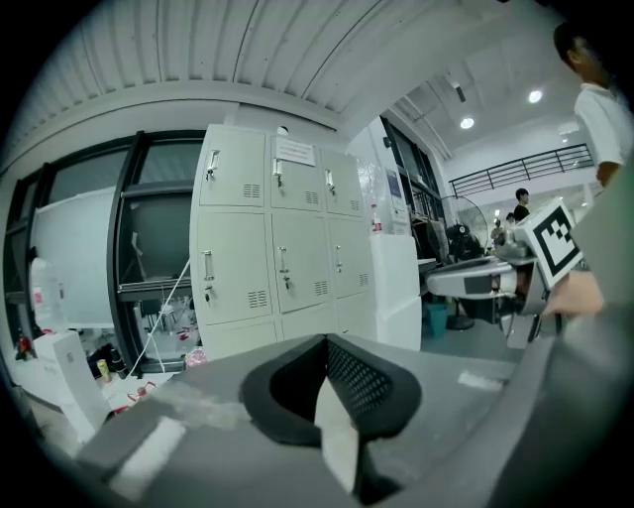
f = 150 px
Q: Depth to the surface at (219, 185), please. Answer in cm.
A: 50.3 cm.
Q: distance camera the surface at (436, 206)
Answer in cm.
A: 370.0 cm.
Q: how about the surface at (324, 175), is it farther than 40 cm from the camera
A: Yes.
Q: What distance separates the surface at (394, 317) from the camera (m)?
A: 0.859 m.
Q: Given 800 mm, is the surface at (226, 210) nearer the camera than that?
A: Yes.
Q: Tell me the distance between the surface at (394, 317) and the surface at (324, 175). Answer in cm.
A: 95.4 cm.
